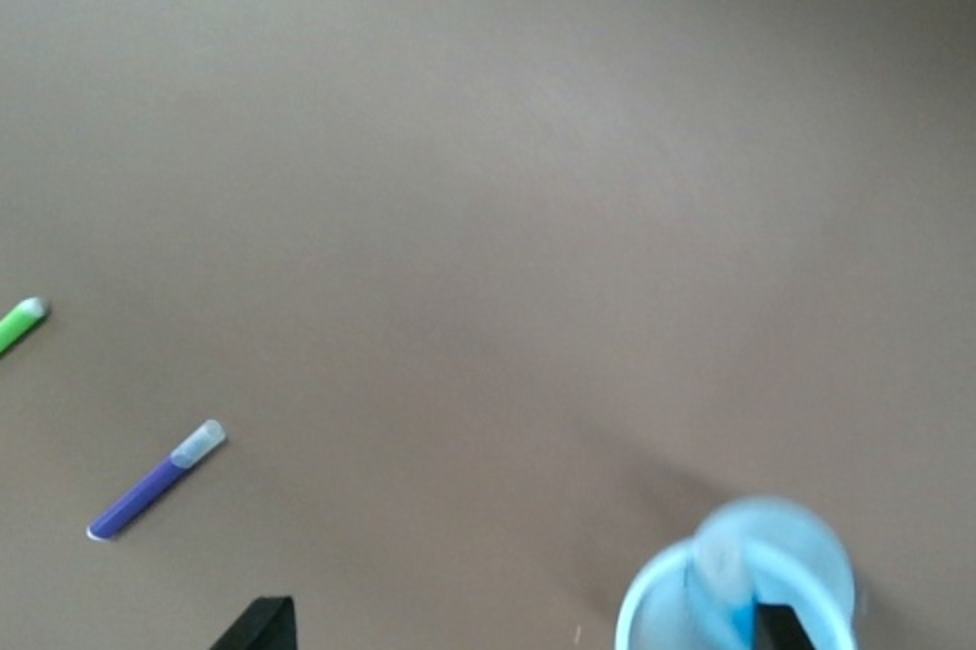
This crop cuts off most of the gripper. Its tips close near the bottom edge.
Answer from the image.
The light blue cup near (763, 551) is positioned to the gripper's right.
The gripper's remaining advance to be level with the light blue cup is 0.117 m.
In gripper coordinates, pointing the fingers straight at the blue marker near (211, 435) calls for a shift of 0.222 m left and 0.038 m down.
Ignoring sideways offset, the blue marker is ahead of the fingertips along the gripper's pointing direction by 0.324 m.
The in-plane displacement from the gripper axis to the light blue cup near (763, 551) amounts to 0.078 m right and 0.032 m down.
